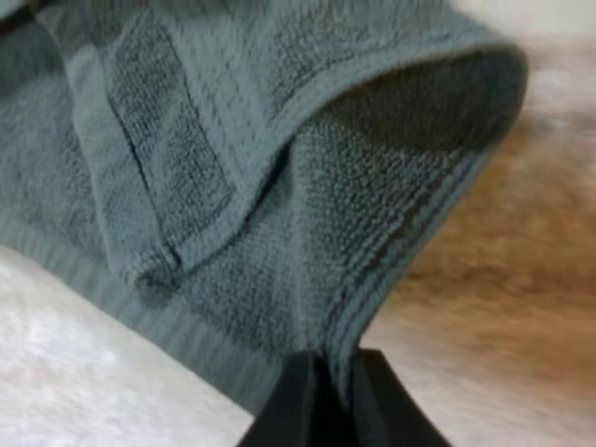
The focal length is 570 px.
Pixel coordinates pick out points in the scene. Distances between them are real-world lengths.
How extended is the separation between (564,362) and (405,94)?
0.475ft

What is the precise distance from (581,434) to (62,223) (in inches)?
7.65

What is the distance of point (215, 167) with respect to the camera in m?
0.156

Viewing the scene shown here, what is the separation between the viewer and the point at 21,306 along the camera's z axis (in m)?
0.269

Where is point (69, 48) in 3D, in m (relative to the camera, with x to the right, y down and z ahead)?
(-0.074, -0.058, 0.181)

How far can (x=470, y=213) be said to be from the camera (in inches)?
8.38

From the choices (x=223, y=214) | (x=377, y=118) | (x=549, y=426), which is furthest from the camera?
(x=549, y=426)

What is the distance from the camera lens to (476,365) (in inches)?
8.51

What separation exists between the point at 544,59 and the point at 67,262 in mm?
175

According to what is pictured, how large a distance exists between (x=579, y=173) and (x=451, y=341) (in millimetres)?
76

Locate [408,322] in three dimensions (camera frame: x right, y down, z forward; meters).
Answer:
(0.040, 0.035, 0.220)

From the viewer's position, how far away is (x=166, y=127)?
0.166 metres

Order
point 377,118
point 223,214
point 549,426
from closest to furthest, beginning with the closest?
point 377,118 < point 223,214 < point 549,426

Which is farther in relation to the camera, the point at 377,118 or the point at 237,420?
the point at 237,420

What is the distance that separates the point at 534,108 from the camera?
20.2cm

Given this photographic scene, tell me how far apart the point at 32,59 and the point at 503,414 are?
21.0 cm

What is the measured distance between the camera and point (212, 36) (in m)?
0.158

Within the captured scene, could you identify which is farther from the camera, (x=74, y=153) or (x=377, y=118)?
(x=74, y=153)

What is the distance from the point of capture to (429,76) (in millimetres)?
109

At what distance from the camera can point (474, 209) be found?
0.212 meters

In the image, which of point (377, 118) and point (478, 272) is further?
point (478, 272)

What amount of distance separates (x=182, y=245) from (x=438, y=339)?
113mm

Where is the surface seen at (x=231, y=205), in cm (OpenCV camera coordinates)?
(-1.9, -0.7, 14.9)
